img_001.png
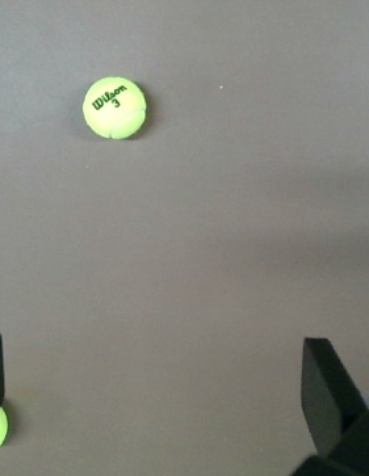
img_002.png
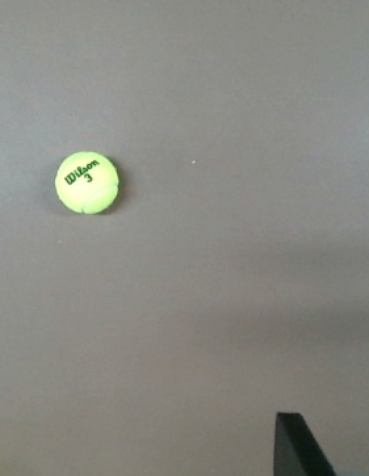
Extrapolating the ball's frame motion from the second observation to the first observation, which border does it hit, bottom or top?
top
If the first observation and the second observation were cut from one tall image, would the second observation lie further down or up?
up
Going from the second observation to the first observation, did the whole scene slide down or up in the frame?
up
